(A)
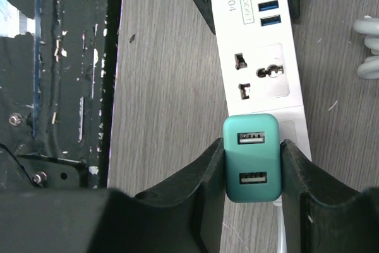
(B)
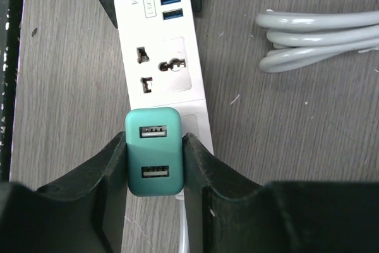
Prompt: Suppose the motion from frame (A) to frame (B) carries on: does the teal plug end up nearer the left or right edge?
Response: Left.

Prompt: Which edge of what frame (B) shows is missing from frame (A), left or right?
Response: Right.

